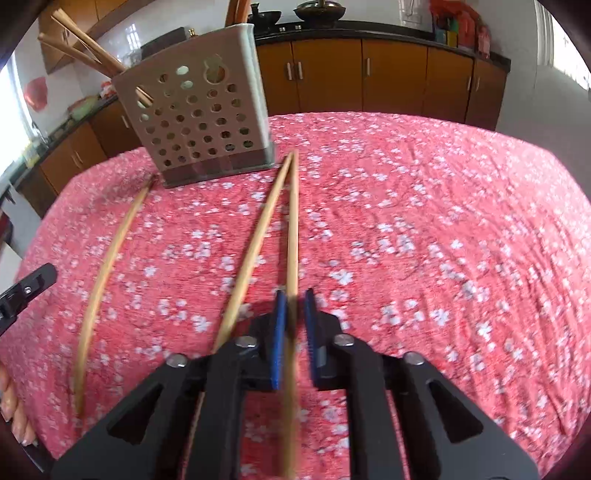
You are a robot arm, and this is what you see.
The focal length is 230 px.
The nearer to the camera, of the spot at pixel (112, 270) and the spot at pixel (412, 257), is the spot at pixel (412, 257).
The picture puts the spot at pixel (128, 349) at a depth of 5 inches.
Relative to the camera, the spot at pixel (242, 340) sits at a depth of 3 inches.
The depth of the spot at pixel (164, 250) is 7 inches.
From the viewpoint of this photo, the spot at pixel (340, 171) is 8 inches away.
The range from the camera to the spot at pixel (238, 324) is 5 inches.
Taking depth into account, the spot at pixel (128, 349) and the spot at pixel (412, 257) are 8 inches apart.
